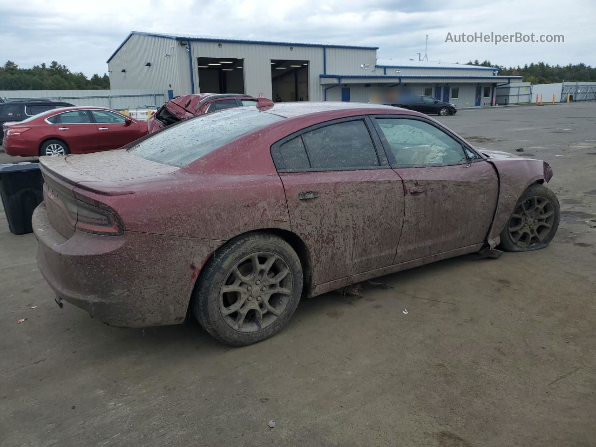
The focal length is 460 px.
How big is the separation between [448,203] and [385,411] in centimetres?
202

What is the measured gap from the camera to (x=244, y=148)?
3.10 metres

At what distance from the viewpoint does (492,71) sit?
51.8m

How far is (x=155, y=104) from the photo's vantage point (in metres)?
31.9

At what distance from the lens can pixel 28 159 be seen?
44.8 feet

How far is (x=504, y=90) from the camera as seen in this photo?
51562mm

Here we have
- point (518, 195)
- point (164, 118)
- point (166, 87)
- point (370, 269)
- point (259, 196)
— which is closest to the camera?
point (259, 196)

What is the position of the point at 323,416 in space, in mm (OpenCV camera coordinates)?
(136, 1019, 2443)

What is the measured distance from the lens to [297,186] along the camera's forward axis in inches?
124

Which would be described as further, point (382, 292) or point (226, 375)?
point (382, 292)

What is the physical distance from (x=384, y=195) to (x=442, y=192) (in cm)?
63

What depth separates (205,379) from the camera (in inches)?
109

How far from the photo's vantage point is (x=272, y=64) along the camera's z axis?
37594mm

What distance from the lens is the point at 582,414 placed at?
243 cm

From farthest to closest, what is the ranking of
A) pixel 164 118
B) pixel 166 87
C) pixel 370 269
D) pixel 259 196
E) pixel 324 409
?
pixel 166 87, pixel 164 118, pixel 370 269, pixel 259 196, pixel 324 409

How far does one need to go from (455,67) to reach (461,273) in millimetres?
49819

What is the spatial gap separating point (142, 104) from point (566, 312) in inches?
1242

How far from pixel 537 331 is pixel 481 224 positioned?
124cm

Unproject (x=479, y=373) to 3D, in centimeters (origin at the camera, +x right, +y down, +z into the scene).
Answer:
(109, 90, 279)

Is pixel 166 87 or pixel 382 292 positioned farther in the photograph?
pixel 166 87

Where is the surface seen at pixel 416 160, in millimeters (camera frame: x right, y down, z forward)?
(978, -521, 3828)

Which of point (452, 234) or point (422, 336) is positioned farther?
point (452, 234)

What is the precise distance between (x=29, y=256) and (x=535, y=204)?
535cm
